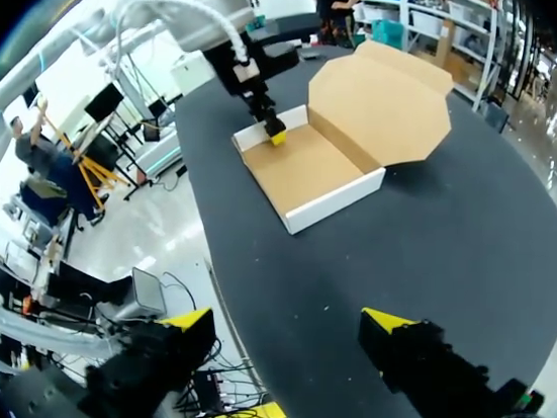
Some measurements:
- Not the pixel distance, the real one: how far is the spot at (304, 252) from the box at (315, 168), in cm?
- About 13.3 centimeters.
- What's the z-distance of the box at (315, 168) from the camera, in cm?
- Roughly 31.4 centimeters.
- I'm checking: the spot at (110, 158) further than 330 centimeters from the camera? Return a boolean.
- False
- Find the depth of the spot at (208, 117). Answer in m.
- Close to 0.498 meters.
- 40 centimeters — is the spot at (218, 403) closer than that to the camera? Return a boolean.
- False
